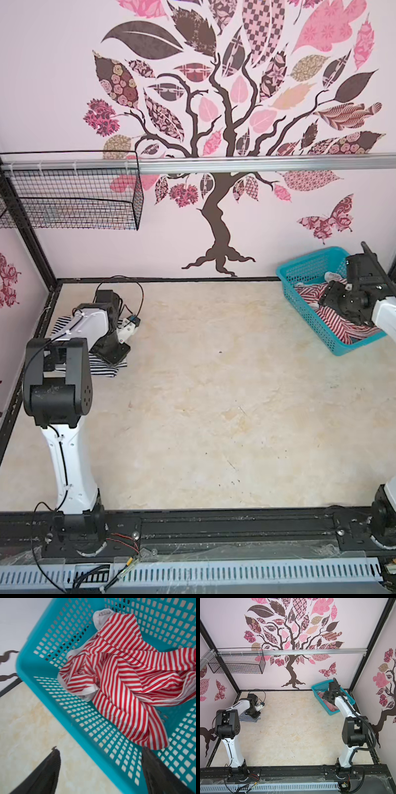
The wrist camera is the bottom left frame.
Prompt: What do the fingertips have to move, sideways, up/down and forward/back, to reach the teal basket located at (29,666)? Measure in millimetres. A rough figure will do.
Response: Left: 148 mm, up: 28 mm and forward: 170 mm

